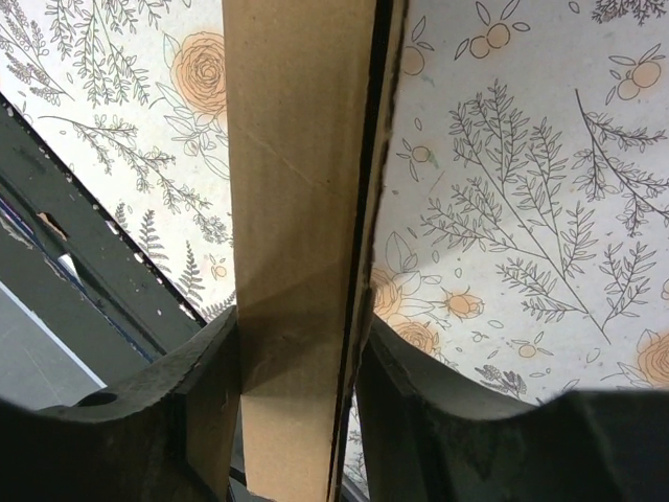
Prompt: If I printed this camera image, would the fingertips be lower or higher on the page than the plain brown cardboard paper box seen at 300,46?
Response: lower

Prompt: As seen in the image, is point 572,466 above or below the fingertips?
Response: below

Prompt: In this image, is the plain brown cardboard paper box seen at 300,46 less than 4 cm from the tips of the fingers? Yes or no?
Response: no

